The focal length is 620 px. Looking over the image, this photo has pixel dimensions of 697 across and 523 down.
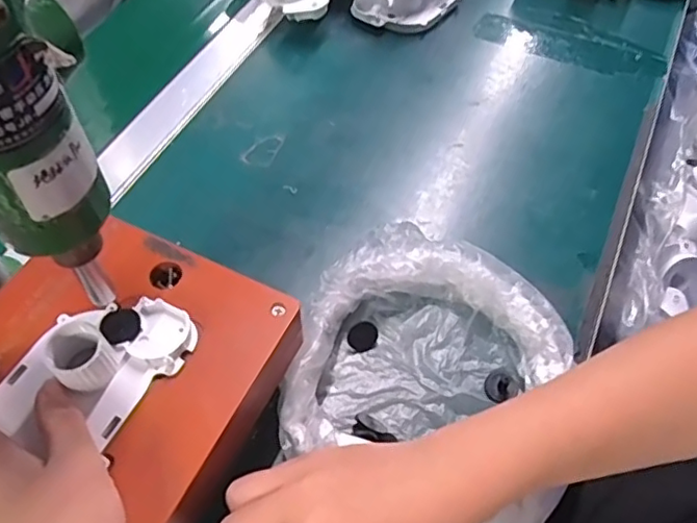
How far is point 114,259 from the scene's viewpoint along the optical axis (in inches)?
13.65

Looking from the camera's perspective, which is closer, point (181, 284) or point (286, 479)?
point (286, 479)

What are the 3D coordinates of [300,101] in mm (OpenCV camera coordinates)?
(-41, -134, 519)

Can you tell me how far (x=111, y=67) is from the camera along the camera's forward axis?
3.463ft

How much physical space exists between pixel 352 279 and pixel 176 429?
0.144m

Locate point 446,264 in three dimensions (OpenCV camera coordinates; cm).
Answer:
(6.4, 0.2, 40.3)

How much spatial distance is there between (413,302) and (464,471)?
149 mm

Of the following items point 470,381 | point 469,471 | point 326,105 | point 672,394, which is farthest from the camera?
point 326,105

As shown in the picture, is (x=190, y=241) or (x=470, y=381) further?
(x=190, y=241)

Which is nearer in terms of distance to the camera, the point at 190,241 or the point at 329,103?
the point at 190,241

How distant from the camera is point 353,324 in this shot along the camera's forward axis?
1.324ft

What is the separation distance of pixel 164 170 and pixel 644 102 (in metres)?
0.400

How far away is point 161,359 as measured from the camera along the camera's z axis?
30.9 centimetres

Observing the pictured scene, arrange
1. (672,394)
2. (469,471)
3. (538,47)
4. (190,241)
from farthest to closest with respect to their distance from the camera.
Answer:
(538,47) > (190,241) > (672,394) > (469,471)

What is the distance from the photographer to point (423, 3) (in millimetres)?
585

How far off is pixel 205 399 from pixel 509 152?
1.029 ft

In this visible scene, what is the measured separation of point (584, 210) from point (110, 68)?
883 millimetres

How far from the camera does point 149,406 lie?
302 mm

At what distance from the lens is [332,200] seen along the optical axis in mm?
464

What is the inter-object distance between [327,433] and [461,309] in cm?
12.7

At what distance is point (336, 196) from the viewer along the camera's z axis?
0.466m

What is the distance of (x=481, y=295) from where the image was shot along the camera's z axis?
401 mm

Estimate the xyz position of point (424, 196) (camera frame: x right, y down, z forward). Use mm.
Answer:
(58, -49, 467)
